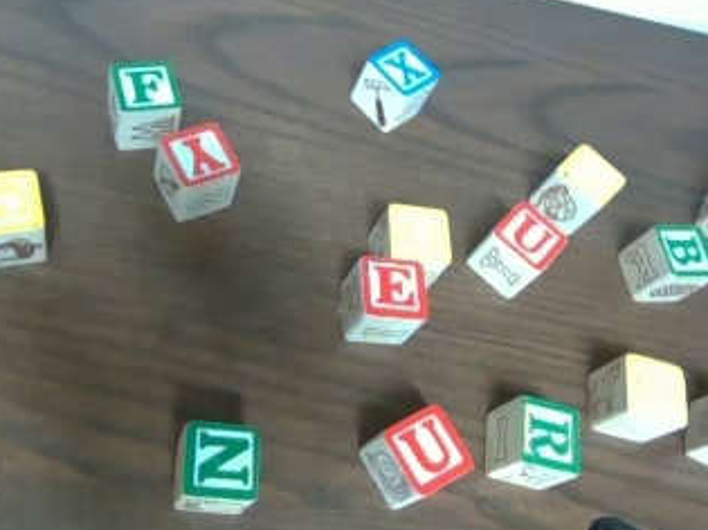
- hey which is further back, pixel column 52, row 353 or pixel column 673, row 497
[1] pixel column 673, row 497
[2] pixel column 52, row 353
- [1]
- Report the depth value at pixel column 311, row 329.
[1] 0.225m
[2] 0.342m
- [2]
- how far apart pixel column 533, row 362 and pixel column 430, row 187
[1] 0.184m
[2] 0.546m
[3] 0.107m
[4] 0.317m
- [3]
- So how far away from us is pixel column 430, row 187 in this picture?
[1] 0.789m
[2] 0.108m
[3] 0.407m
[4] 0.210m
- [3]
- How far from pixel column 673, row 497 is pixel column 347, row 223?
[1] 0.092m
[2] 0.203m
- [2]
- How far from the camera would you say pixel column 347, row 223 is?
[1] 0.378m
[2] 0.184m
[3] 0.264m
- [1]
